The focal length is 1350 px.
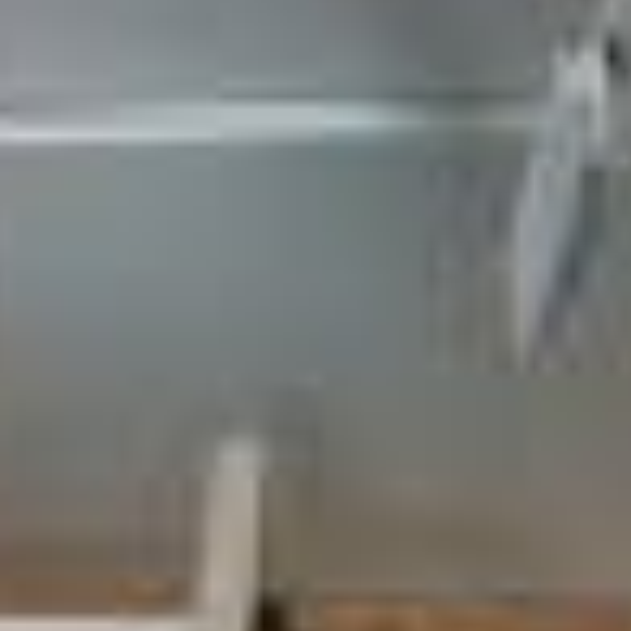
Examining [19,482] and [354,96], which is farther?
[19,482]

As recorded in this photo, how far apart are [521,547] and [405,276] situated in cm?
14.5

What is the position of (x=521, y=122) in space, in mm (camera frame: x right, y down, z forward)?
(67, -63, 442)

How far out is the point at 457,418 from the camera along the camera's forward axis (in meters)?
0.52

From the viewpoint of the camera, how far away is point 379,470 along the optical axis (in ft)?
1.75

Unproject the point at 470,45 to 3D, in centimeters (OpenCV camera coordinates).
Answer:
(4.9, -8.6, 43.3)

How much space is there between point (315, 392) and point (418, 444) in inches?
1.86

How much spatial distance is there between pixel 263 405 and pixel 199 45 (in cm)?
14.7

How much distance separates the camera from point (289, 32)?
43.0 centimetres

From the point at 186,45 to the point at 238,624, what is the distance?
0.18 metres

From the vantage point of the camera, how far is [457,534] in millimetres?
555

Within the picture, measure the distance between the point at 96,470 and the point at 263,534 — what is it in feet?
0.45

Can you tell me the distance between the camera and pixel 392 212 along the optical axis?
460mm

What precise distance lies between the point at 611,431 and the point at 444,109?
0.15 m

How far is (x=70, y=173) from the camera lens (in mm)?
452

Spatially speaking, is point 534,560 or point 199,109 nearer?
point 199,109

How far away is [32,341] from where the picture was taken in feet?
1.62

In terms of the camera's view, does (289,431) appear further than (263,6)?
Yes

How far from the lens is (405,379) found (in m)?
0.51

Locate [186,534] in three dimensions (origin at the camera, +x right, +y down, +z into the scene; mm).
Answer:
(-53, 90, 556)

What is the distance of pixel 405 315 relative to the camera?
1.596 ft
